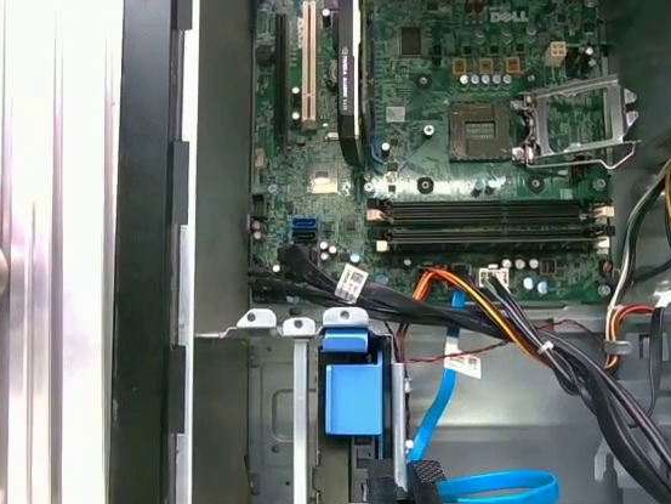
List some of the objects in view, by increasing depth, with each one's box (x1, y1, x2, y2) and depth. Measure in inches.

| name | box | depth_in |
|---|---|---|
| blue plastic drive bracket | [325, 352, 383, 436] | 7.2 |
| perforated metal bracket | [323, 307, 369, 328] | 7.2 |
| perforated metal bracket | [280, 317, 317, 339] | 7.2 |
| perforated metal bracket | [235, 308, 277, 330] | 7.3 |
| blue flat cable | [408, 289, 465, 461] | 10.5 |
| black cable bundle | [248, 244, 506, 340] | 10.8 |
| metal CPU socket bracket | [512, 75, 638, 170] | 12.8 |
| green motherboard | [249, 0, 612, 302] | 13.1 |

